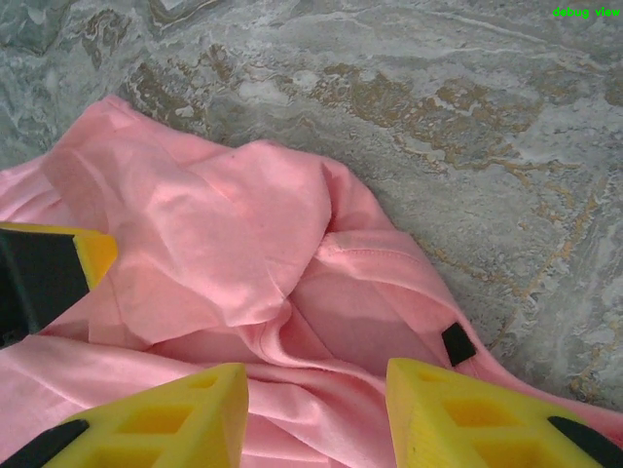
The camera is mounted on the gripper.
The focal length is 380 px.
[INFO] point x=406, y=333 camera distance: 0.196 m
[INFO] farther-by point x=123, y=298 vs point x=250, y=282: 0.066 m
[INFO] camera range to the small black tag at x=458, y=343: 0.177 m
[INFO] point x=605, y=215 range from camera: 0.169 m
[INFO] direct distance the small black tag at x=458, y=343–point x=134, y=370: 0.193 m
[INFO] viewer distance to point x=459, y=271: 0.191 m
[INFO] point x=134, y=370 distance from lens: 0.238 m
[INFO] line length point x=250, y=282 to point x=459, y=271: 0.108 m
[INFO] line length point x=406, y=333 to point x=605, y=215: 0.106 m
